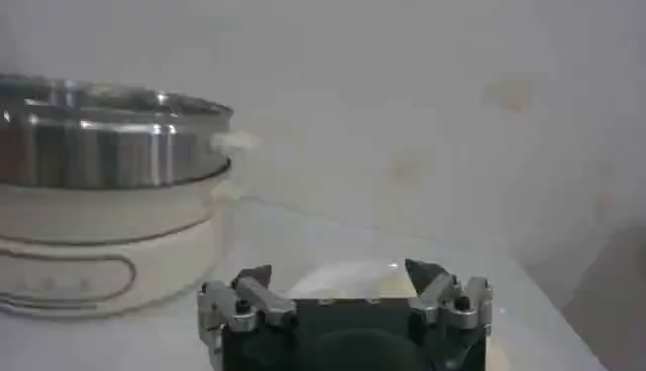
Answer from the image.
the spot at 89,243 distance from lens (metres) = 0.32
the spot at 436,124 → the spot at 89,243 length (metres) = 0.59
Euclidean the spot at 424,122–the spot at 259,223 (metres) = 0.38
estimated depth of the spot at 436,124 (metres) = 0.65
